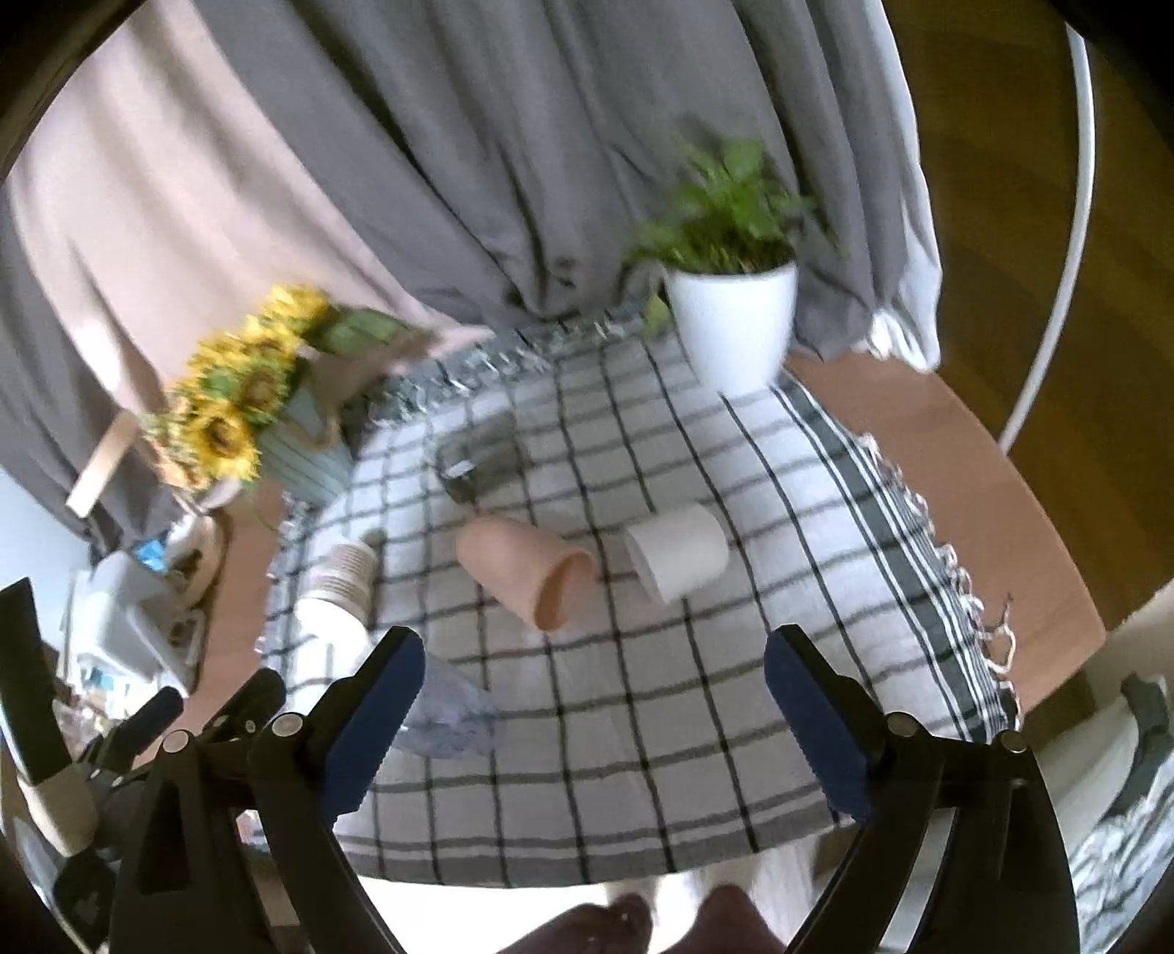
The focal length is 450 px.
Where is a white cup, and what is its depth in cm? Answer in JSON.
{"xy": [679, 551], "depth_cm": 32.1}
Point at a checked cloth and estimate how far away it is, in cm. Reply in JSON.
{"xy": [646, 753], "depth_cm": 29.2}
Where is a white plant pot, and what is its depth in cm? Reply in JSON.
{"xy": [735, 323], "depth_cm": 40.3}
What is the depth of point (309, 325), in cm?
41.9
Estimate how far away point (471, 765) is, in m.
0.310
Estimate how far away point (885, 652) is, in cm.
28.5
